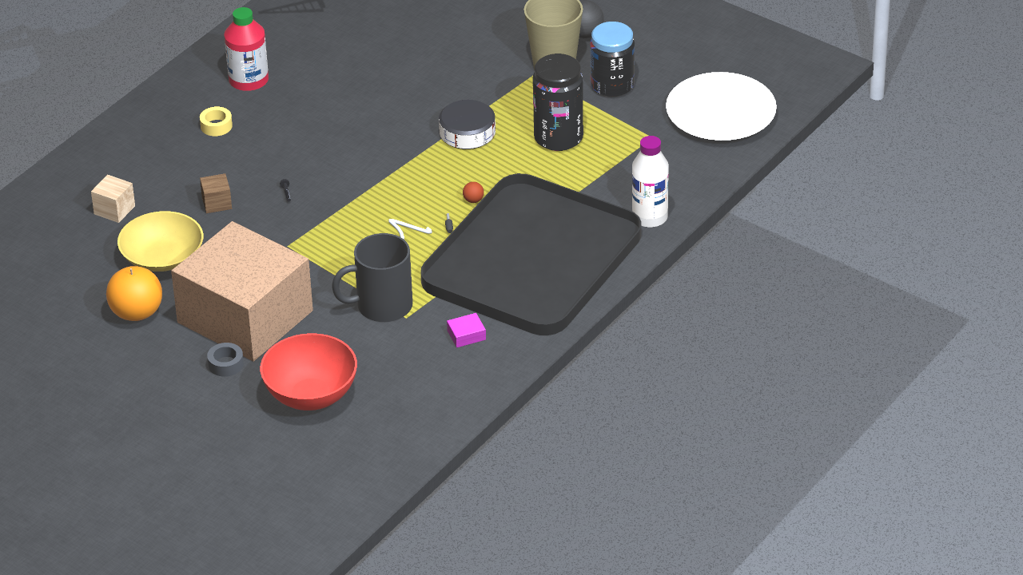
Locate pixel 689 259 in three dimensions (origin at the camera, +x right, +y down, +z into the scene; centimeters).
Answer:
(33.2, -5.3, 612.8)

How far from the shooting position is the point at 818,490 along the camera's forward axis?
5.663 m

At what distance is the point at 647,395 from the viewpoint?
5.851 metres

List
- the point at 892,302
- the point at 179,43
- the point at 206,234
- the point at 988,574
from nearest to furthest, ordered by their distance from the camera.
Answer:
the point at 206,234, the point at 988,574, the point at 892,302, the point at 179,43

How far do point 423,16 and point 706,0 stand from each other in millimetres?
450

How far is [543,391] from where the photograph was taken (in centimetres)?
586.5

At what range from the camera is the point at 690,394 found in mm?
5850

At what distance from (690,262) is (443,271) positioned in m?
1.458

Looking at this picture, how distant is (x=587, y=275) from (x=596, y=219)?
12.7 centimetres

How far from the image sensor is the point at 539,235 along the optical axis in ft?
15.695

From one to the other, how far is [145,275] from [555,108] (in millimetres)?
677

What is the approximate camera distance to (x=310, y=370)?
457.0cm

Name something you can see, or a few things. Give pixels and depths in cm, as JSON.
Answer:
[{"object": "bowl", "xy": [160, 239], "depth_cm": 479.4}]

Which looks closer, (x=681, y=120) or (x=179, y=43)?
(x=681, y=120)

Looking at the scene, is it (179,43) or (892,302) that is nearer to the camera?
(892,302)

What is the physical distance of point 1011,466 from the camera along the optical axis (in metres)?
5.697

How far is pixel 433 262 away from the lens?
4.739 meters

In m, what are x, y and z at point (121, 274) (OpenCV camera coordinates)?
(-0.551, -0.019, 4.636)
